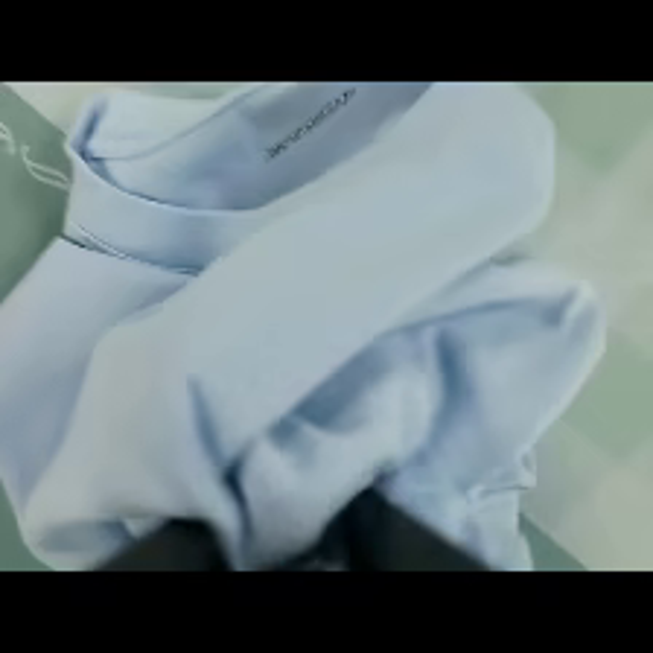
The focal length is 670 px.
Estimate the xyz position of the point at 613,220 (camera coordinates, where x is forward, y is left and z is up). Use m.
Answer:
(0.258, -0.127, 0.055)

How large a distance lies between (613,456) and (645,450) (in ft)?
0.039

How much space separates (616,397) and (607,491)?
0.038 metres

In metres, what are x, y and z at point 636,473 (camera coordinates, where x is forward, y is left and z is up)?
(0.267, -0.141, -0.044)

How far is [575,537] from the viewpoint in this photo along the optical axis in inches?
10.83

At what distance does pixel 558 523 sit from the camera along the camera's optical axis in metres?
0.274

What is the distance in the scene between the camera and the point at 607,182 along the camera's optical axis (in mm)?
255

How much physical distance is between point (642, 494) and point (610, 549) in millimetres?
26

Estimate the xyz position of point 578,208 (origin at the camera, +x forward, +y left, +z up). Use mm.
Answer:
(259, -114, 60)

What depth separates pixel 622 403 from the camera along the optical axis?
0.264m

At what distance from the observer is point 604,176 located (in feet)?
0.836

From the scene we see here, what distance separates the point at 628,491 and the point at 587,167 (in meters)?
0.129

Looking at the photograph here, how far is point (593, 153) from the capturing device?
0.835 ft

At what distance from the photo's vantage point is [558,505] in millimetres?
272

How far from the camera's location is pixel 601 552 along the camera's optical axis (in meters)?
0.274

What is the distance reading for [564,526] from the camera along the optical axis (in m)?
0.274
